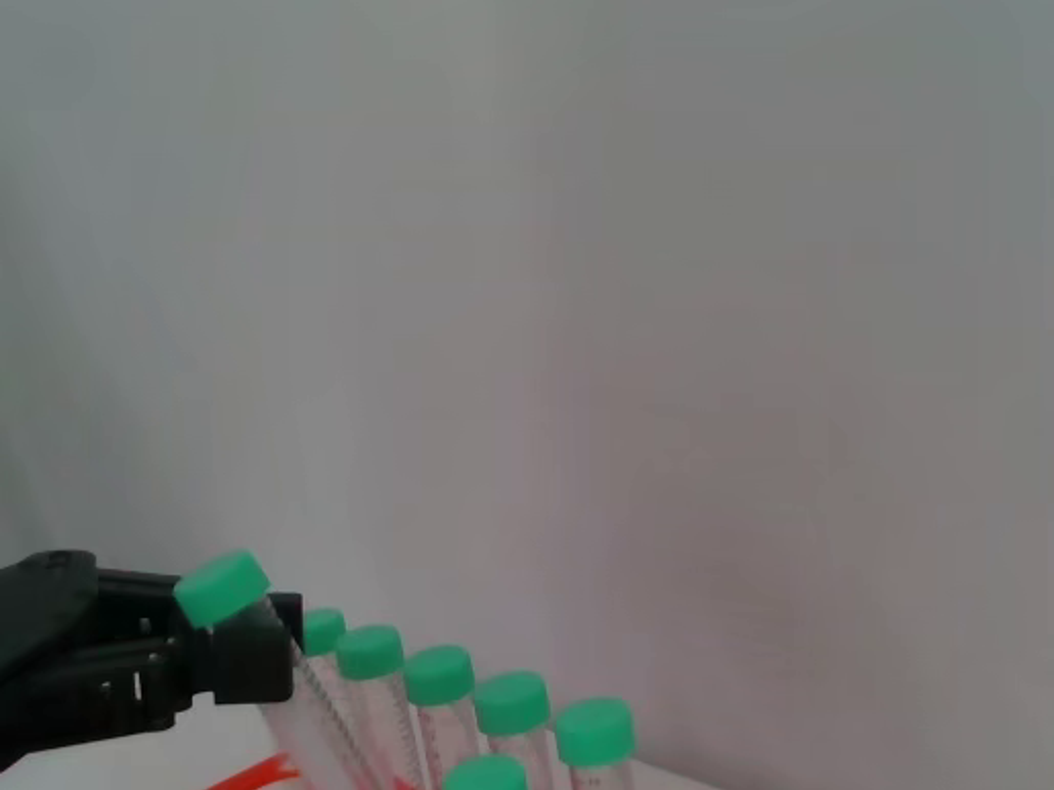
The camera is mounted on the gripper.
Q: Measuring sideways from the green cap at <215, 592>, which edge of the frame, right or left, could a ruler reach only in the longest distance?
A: Right
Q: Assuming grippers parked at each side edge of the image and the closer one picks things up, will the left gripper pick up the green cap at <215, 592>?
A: Yes
